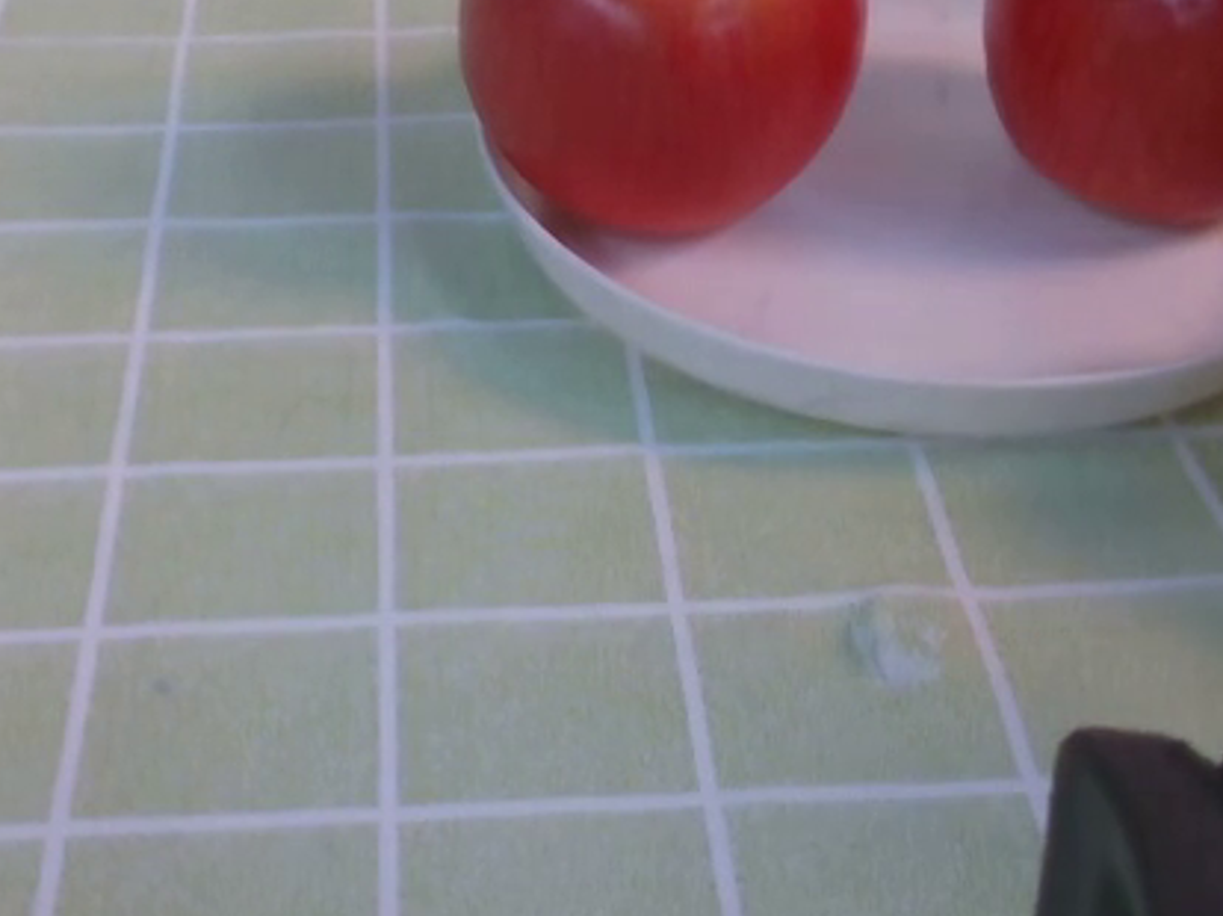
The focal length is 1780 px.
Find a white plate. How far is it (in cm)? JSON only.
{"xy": [917, 291], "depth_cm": 35.6}
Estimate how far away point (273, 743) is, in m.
0.274
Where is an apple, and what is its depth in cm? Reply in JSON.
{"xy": [660, 25], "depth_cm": 31.7}
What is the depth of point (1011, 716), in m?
0.276
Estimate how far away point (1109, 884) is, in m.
0.097
